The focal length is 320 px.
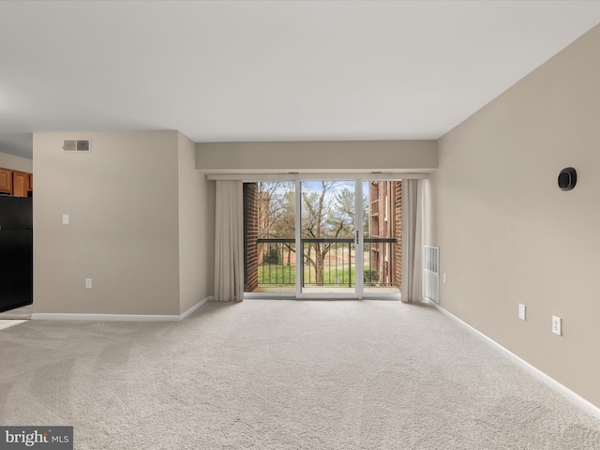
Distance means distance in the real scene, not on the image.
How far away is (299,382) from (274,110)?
2.49 metres

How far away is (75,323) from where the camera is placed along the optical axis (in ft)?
12.6

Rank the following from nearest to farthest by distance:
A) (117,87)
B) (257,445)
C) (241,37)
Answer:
1. (257,445)
2. (241,37)
3. (117,87)

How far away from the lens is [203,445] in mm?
1708

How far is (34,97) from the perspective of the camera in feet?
9.77

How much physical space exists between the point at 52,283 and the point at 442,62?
484cm

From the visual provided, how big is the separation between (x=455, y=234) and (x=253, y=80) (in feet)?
9.48

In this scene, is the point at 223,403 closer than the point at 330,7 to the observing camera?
No

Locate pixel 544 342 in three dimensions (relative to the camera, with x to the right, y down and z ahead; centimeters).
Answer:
(180, 87, 239)

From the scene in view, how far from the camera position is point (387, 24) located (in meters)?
1.90

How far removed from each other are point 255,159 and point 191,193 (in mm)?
988

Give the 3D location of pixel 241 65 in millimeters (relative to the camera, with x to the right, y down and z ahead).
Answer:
(-428, -1168, 2373)

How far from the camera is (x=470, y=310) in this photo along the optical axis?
3.54 m

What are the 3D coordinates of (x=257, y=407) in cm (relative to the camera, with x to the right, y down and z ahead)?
(-27, 116, 206)

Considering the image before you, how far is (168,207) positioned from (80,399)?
89.3 inches

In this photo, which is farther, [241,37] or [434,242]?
[434,242]

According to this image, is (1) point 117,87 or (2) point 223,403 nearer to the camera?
(2) point 223,403

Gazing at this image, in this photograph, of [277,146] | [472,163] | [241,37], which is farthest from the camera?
[277,146]

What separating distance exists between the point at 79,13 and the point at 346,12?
58.3 inches

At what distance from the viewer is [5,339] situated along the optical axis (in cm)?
333

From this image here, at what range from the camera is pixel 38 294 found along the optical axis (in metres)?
4.05

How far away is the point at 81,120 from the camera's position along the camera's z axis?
3609mm

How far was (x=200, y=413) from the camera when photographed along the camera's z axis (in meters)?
1.99
